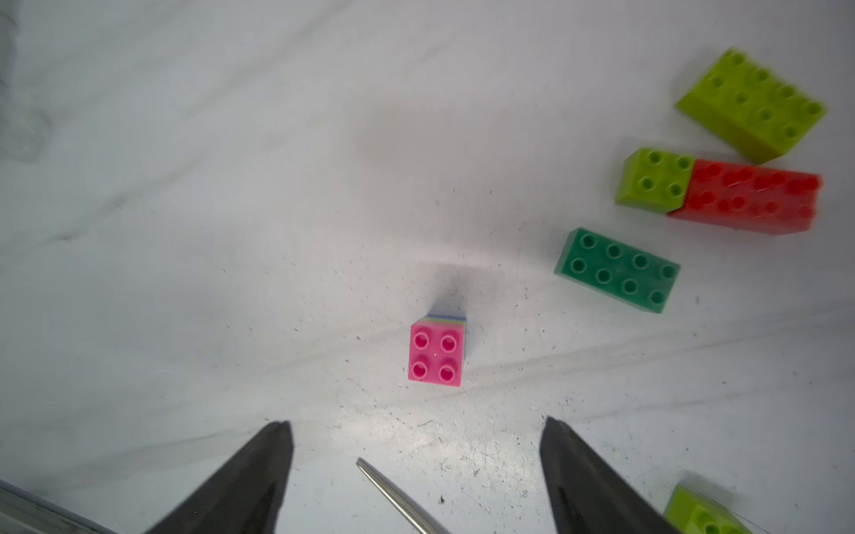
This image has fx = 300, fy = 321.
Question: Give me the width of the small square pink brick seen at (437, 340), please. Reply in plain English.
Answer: 3.3 cm wide.

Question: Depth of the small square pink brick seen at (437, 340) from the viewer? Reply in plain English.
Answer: Depth: 18.3 cm.

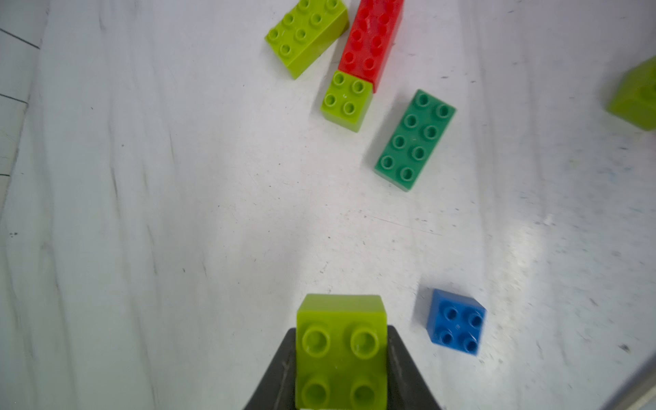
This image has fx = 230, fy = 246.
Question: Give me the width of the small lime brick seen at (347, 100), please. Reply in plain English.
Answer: 3.2 cm wide.

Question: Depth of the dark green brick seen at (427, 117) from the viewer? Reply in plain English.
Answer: Depth: 15.6 cm.

